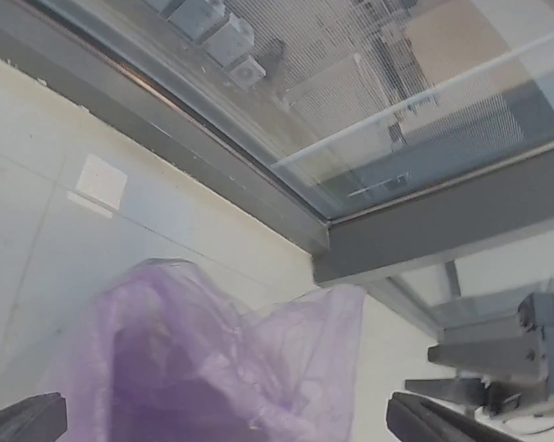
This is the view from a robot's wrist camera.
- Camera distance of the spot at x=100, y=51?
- 43.3 centimeters
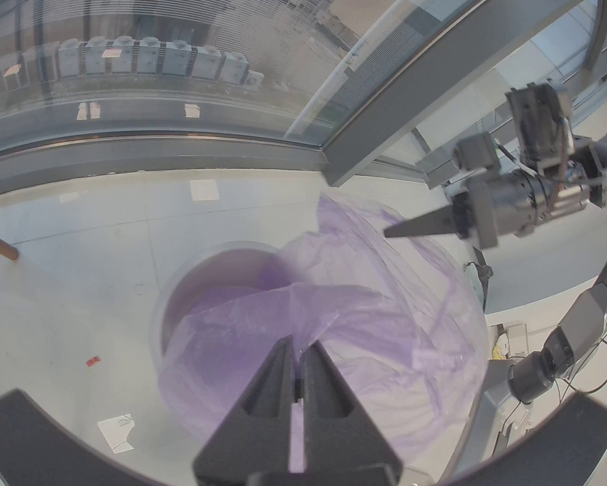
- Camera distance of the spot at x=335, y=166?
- 74.8 centimeters
